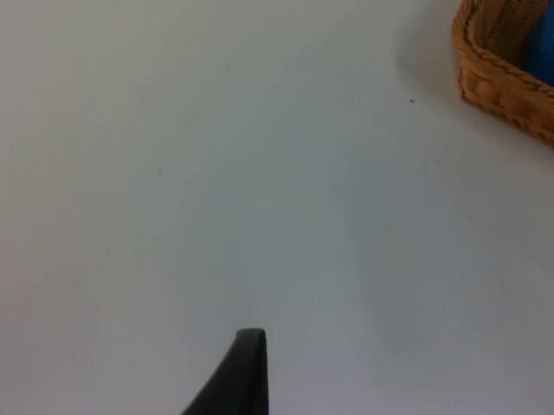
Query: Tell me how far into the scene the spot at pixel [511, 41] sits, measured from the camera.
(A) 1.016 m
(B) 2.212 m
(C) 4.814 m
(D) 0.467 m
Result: (D)
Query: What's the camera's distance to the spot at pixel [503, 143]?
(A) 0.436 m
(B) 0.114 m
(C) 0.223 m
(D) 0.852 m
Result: (A)
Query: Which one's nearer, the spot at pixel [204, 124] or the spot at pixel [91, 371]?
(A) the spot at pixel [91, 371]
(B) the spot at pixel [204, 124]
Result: (A)
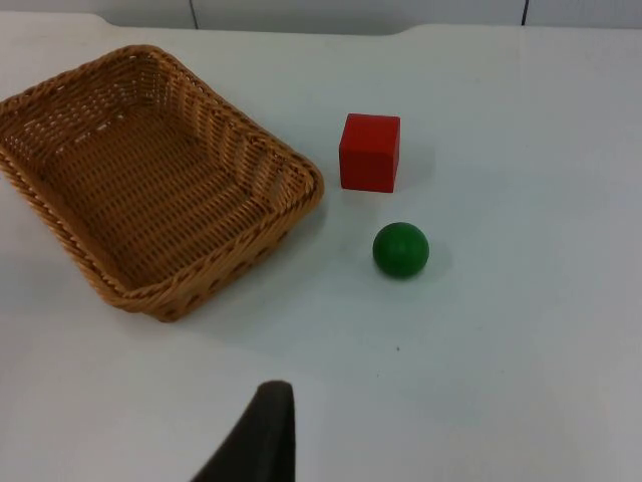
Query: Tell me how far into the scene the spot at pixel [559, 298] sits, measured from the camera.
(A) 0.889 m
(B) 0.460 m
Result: (B)
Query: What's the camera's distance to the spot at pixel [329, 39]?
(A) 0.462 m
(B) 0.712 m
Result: (B)
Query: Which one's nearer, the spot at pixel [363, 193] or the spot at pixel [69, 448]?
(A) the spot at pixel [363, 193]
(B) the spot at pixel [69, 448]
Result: (B)
